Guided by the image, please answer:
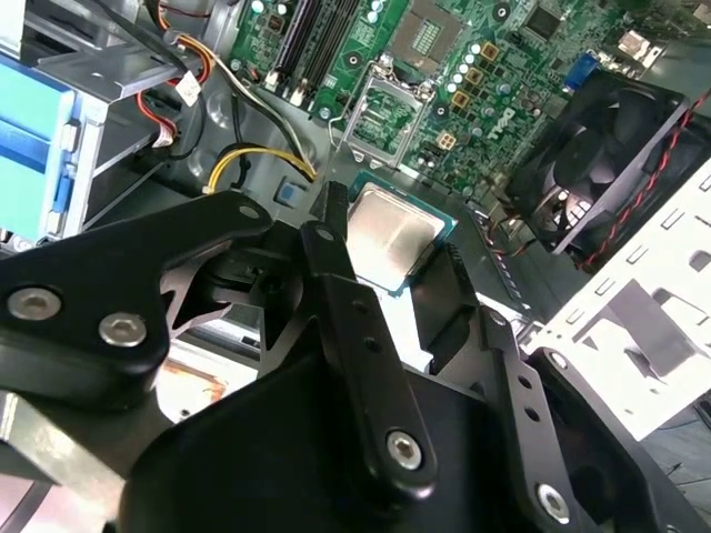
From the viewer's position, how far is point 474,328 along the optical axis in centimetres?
11.7

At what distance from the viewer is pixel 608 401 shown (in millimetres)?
515

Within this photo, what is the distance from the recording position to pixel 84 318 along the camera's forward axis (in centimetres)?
6.4

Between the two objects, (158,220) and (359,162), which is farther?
(359,162)

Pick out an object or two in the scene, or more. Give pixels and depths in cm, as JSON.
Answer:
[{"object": "cpu", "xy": [391, 235], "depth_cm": 14.9}, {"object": "socket", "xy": [430, 31], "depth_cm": 30.3}, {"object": "black fan", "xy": [606, 150], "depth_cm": 23.4}]

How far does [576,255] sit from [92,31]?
1.158 feet

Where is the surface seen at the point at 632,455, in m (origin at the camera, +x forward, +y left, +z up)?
(0.090, -0.057, -0.040)

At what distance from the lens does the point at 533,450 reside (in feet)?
0.245

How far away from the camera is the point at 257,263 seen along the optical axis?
0.344 ft

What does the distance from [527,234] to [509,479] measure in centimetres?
26.4

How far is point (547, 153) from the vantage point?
0.288 meters

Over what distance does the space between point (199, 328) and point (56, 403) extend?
0.196 m

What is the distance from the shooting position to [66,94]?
0.186 meters

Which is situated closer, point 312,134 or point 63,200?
point 63,200

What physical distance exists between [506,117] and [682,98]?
0.488 feet

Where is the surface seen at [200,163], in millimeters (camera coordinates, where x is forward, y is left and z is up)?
(367, 129, 84)

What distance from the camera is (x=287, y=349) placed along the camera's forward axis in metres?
0.097

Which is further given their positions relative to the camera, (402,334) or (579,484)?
(402,334)
